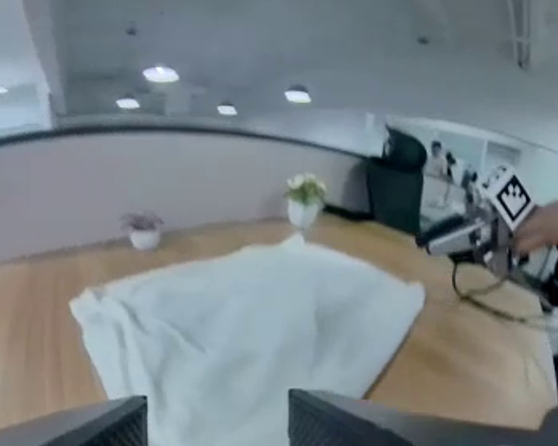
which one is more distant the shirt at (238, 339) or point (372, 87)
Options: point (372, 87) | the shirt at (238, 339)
point (372, 87)
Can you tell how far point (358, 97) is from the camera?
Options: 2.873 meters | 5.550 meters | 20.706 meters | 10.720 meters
5.550 meters
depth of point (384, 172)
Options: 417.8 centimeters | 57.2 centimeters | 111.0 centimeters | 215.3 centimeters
111.0 centimeters
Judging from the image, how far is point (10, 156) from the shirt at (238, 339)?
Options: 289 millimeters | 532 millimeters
532 millimeters
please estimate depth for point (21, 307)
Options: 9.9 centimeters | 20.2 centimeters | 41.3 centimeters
20.2 centimeters
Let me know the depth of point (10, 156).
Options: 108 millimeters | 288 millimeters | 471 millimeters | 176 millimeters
288 millimeters
